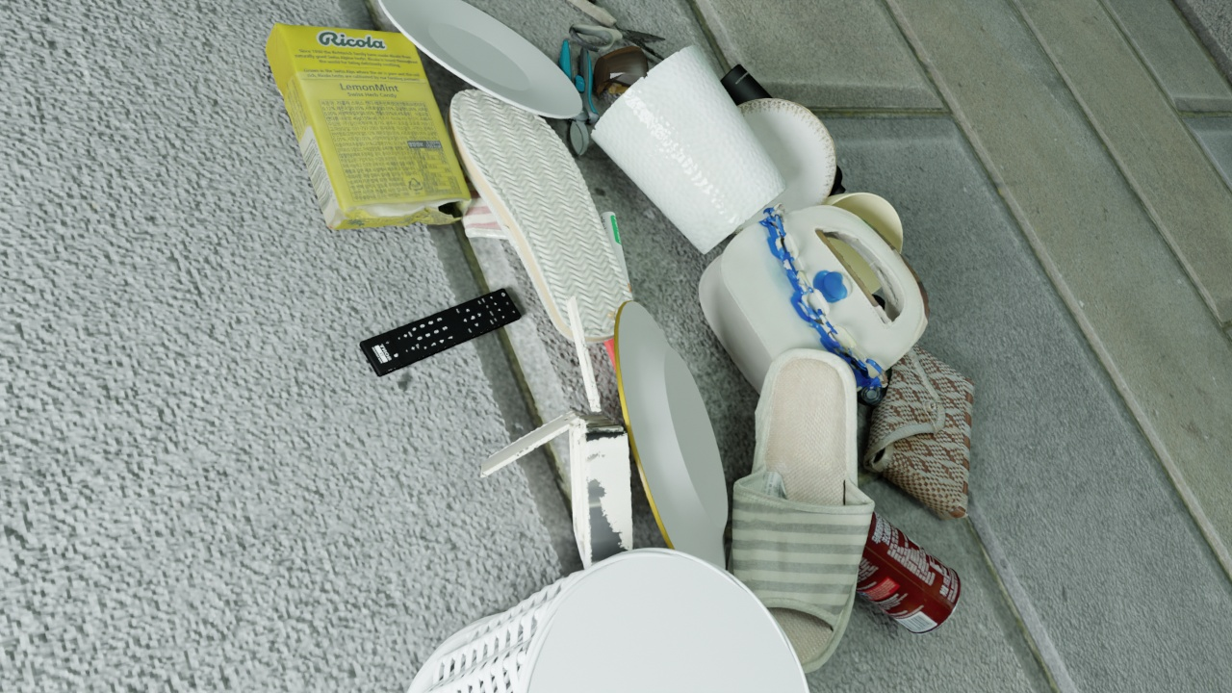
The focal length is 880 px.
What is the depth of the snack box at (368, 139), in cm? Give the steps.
Opposite edges: (276, 23), (459, 219)
Physical span ≈ 22.1 cm
Span in pixels = √((459 − 276)² + (219 − 23)²) = 268 px
Distance from the camera = focal length × physical span / span in pixels = 880 × 22.1 / 268 = 72.6 cm
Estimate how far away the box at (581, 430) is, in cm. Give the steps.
Opposite edges: (569, 298), (585, 567)
Physical span ≈ 18.8 cm
Span in pixels = √((585 − 569)² + (567 − 298)²) = 269 px
Distance from the camera = focal length × physical span / span in pixels = 880 × 18.8 / 269 = 61.5 cm
